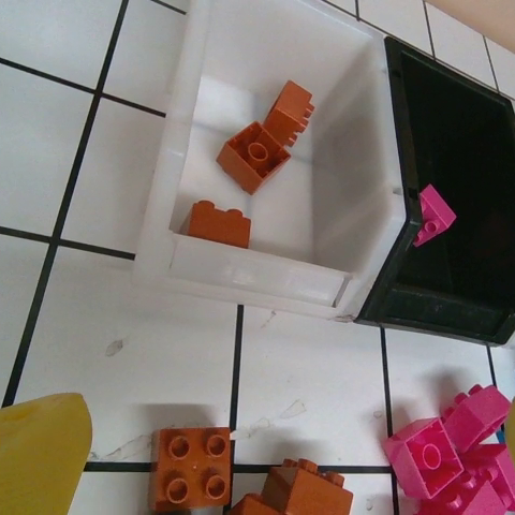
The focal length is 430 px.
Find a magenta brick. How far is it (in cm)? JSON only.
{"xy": [420, 451], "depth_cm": 23.4}
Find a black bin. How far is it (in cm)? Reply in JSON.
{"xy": [468, 284], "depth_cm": 31.1}
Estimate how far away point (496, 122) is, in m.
0.319
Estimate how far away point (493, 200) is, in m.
0.307
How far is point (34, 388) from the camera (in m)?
0.182
